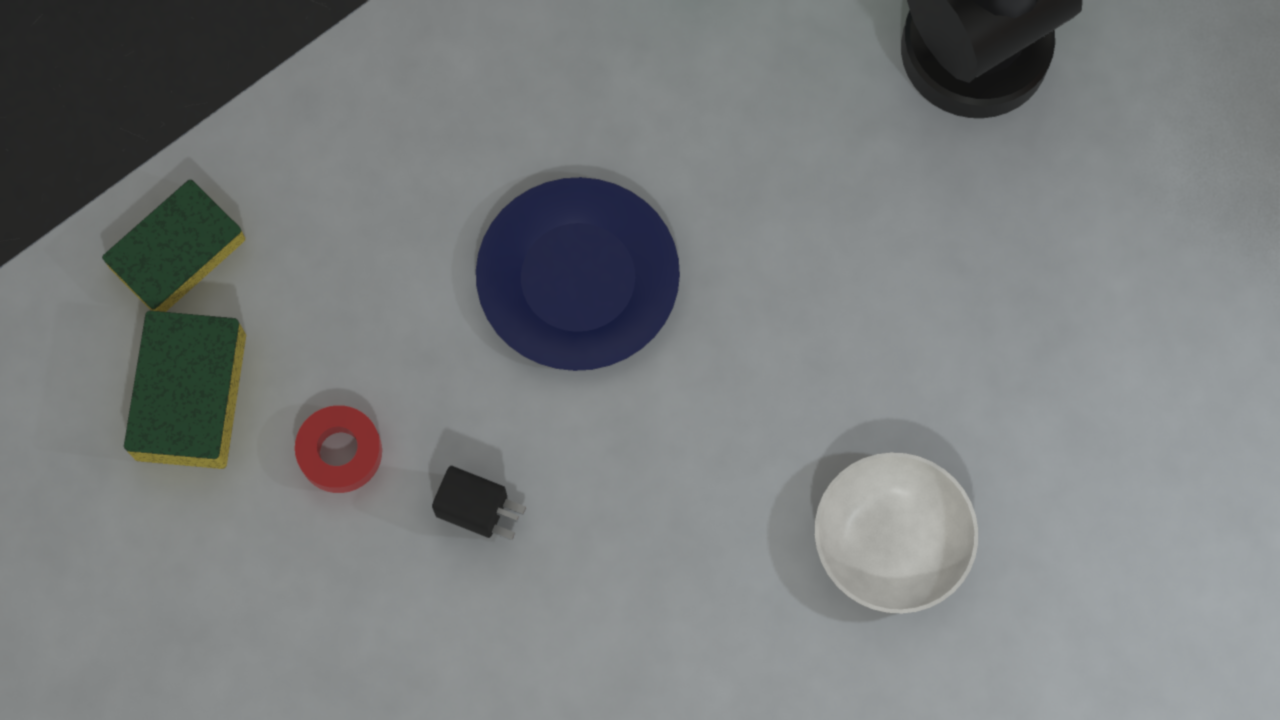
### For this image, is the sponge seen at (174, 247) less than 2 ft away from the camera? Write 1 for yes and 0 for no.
0

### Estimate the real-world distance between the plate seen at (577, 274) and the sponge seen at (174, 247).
~1.1 ft

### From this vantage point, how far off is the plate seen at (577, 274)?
~5.7 ft

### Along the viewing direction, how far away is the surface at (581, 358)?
~5.6 ft

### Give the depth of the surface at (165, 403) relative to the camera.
~5.5 ft

